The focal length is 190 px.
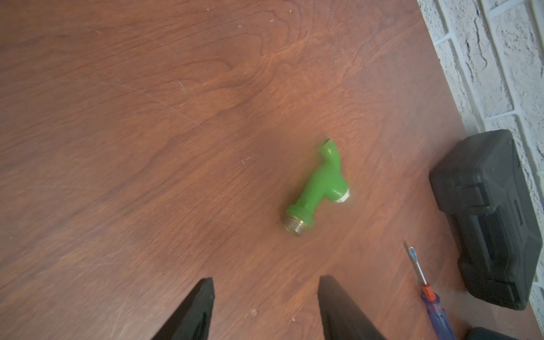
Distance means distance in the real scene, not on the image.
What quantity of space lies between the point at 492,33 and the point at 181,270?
607 mm

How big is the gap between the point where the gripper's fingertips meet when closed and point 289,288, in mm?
114

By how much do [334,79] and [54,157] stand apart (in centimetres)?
27.8

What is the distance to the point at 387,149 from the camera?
0.286 metres

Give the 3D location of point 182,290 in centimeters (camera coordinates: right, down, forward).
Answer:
(-6.8, 8.6, 15.0)

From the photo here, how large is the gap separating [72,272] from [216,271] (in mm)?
93

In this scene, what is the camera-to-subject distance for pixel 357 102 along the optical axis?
0.869 feet

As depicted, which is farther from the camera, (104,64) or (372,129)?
(372,129)

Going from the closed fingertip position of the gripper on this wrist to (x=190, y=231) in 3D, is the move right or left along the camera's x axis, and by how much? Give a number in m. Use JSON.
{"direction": "left", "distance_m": 0.064}

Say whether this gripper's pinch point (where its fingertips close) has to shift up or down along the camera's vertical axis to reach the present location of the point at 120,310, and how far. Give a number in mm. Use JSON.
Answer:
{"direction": "down", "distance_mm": 39}

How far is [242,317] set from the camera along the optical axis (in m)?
0.169

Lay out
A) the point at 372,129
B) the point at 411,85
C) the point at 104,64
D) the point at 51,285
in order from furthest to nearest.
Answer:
the point at 411,85, the point at 372,129, the point at 104,64, the point at 51,285

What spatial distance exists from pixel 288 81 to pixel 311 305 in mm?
229

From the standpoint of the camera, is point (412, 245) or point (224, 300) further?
point (412, 245)

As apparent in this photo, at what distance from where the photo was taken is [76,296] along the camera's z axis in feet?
0.404

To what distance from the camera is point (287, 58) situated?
0.216 metres

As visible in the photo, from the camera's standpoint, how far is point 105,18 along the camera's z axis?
14.3cm

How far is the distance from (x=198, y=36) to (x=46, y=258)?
7.51 inches

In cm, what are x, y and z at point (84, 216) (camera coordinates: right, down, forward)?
(-12.4, 2.7, 12.8)

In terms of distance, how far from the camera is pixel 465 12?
360 millimetres

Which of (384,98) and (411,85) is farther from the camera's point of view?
(411,85)

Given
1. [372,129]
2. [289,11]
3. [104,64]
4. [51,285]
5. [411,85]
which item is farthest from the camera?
[411,85]

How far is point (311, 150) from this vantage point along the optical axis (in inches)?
8.65

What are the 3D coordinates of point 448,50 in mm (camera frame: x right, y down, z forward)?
(377, -242, 399)

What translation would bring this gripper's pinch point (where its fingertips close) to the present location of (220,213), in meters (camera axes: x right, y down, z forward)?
(-0.043, -0.017, 0.072)

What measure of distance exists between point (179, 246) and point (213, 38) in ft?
0.578

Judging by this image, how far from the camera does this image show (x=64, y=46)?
5.18 inches
